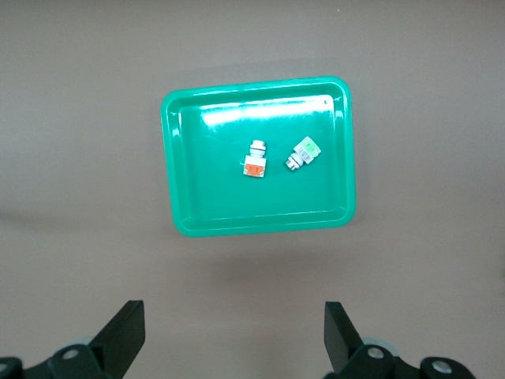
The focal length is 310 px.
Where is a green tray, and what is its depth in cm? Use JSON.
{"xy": [181, 181], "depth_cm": 56.6}
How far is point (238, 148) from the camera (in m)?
0.568
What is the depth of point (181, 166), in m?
0.565
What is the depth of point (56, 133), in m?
0.577
